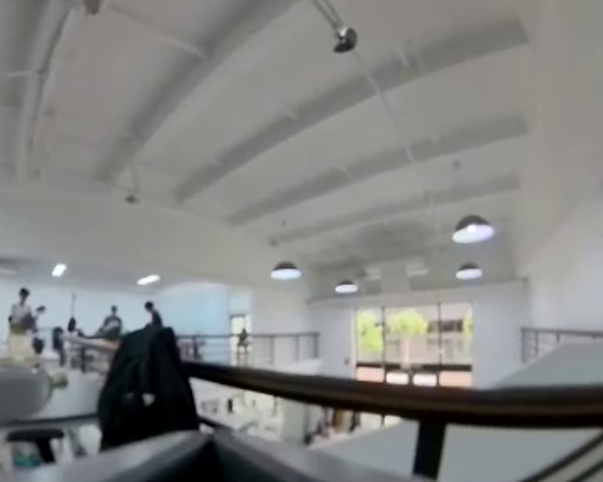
<question>What's the 3D distance the spot at x=397, y=95 to the spot at x=416, y=189? Measure in m.</question>
<answer>2.16 meters</answer>
<question>Let me check the distance from the spot at x=95, y=290 to the spot at x=226, y=166. Measure in m.</question>
<answer>3.08 meters</answer>
<question>Is the spot at x=306, y=271 farther from the camera than the spot at x=397, y=95, or is it the other way around?</question>
<answer>the spot at x=306, y=271</answer>
<question>How far does the spot at x=226, y=166 lie from the point of view of this shot? Measure in m.</question>
<answer>4.00 meters</answer>
<question>What's the camera depth reading for the spot at x=95, y=290? Measure in m.</question>
<answer>3.49 meters</answer>
